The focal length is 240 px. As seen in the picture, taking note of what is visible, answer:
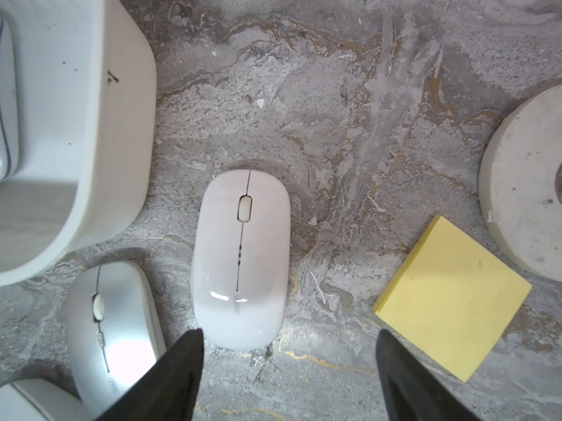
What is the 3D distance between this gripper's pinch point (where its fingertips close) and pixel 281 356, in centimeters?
9.0

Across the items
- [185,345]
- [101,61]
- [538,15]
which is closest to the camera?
[185,345]

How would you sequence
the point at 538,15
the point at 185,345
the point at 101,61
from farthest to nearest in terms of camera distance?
1. the point at 538,15
2. the point at 101,61
3. the point at 185,345

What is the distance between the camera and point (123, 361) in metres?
0.152

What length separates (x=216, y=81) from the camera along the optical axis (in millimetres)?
169

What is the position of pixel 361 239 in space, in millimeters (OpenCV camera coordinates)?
(57, 19, 166)

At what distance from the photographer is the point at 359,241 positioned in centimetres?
16.6

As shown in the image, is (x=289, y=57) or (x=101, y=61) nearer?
(x=101, y=61)

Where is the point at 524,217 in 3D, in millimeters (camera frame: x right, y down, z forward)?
(161, 4, 149)

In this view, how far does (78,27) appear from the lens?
0.170 metres

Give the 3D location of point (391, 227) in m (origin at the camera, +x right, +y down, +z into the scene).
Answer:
(0.078, 0.011, 0.164)

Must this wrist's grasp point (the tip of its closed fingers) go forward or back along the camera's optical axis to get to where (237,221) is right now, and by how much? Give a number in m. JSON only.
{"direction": "forward", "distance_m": 0.048}

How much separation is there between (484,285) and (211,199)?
7.40 inches

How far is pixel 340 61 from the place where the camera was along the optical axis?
163 mm

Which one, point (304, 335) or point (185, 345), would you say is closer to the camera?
point (185, 345)

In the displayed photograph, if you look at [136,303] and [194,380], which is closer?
[194,380]

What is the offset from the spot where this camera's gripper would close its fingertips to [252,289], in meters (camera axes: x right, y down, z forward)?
(-0.021, -0.006, 0.045)

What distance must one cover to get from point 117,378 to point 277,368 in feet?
0.334

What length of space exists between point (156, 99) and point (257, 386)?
20.6cm

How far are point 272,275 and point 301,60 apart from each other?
139mm

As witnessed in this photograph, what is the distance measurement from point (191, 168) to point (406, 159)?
153mm

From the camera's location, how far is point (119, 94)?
119 mm

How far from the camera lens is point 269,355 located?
0.172 metres

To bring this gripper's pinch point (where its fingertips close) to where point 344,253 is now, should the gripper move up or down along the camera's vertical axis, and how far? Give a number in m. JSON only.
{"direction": "up", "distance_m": 0.021}

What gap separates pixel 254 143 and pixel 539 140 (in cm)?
18.9

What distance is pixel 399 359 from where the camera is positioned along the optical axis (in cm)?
7.5

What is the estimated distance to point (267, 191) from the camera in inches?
5.94
